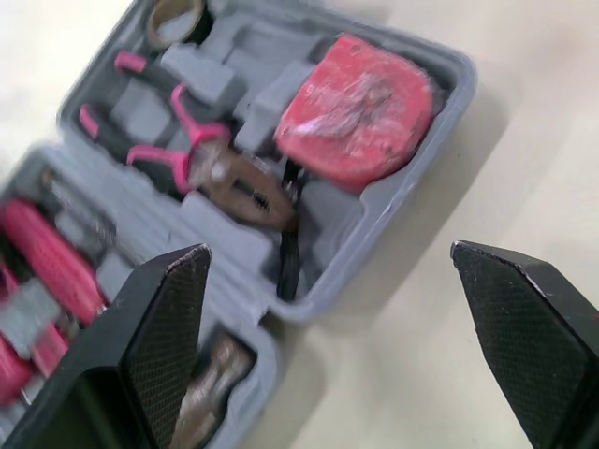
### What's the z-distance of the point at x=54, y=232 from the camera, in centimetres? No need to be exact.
Approx. 21 centimetres.

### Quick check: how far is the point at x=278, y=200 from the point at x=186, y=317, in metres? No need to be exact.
Approx. 0.08 metres.

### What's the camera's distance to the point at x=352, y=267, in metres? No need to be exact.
Approx. 0.13 metres.

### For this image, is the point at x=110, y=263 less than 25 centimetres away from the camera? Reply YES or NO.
YES.

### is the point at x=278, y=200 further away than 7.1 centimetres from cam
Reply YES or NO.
YES.

